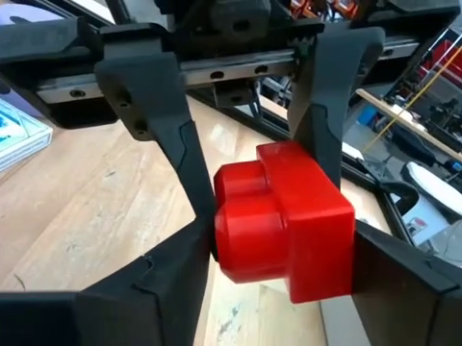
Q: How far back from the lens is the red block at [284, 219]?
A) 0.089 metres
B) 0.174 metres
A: A
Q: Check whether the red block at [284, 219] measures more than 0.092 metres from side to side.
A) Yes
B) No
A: B
